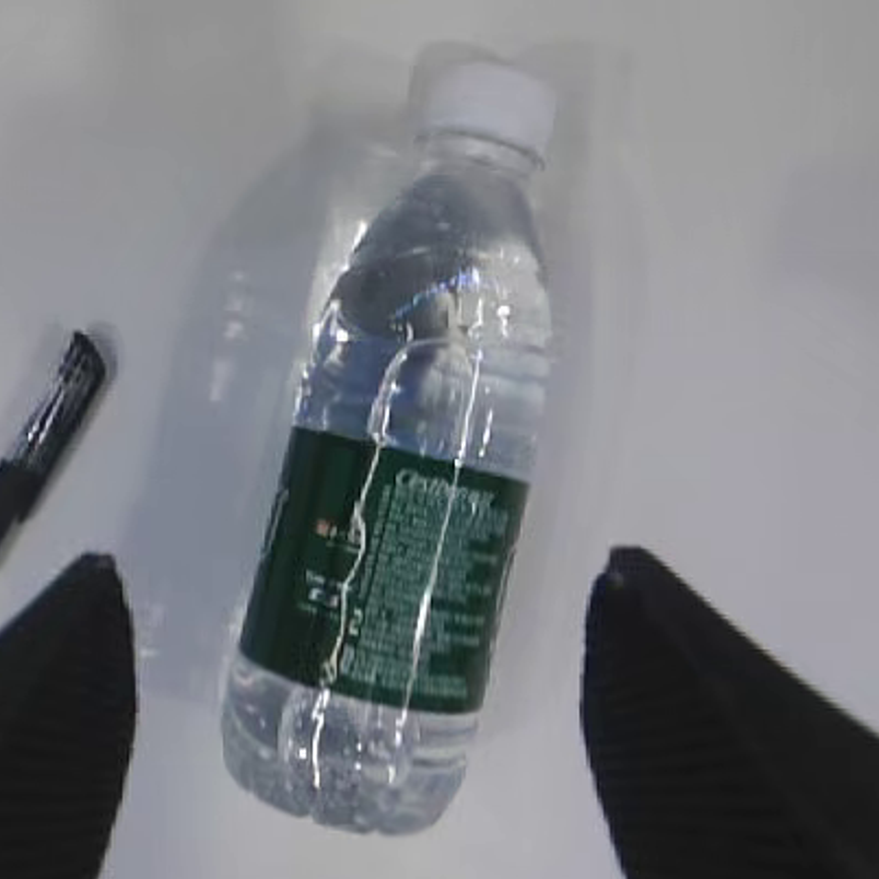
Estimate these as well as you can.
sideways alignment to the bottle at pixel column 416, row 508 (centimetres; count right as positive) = 1.5
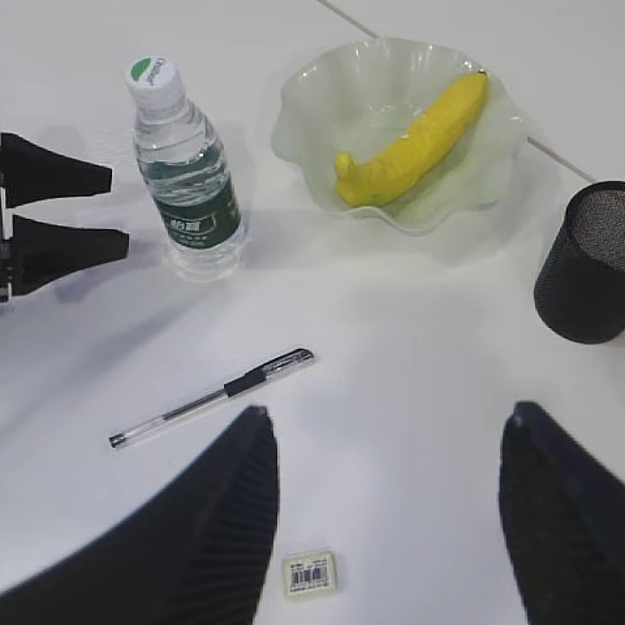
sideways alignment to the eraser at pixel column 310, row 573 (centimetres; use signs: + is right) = -4.5
